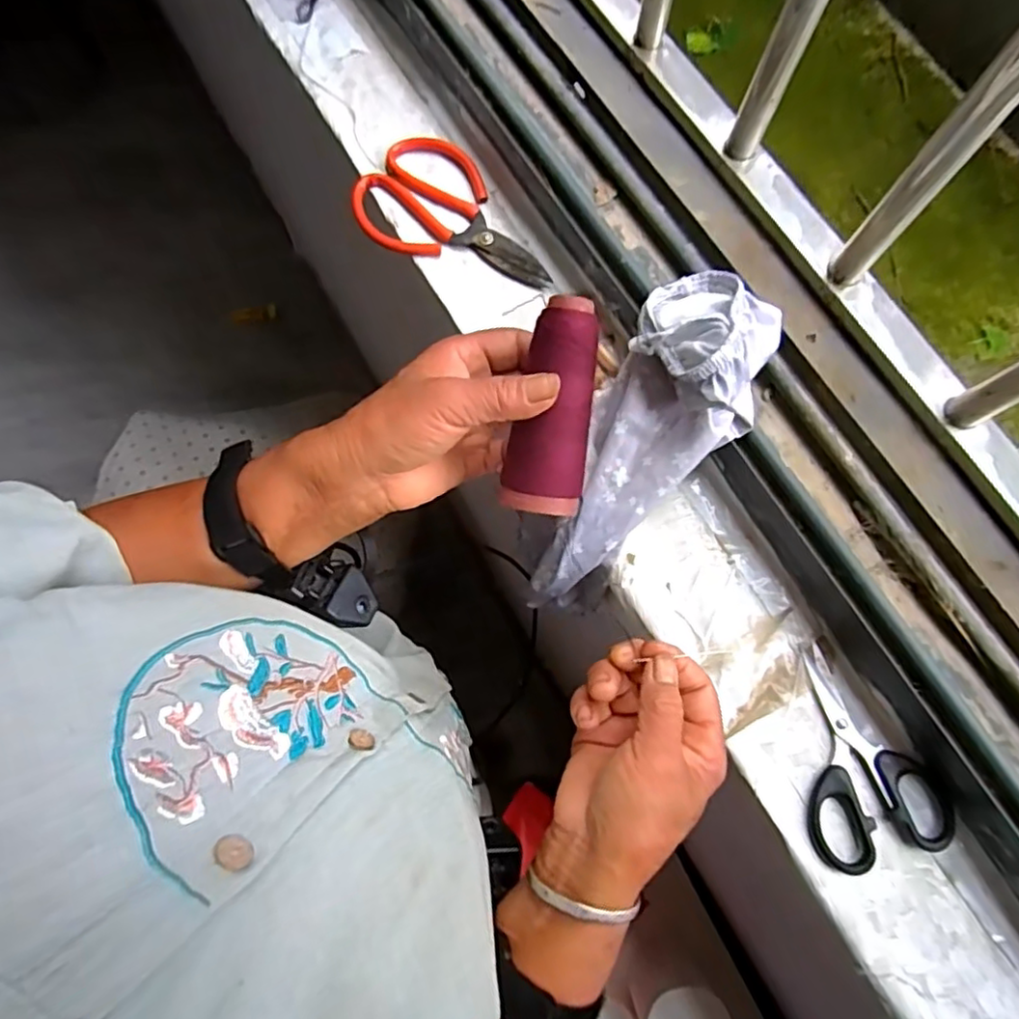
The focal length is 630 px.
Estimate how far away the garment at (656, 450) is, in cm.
38.0
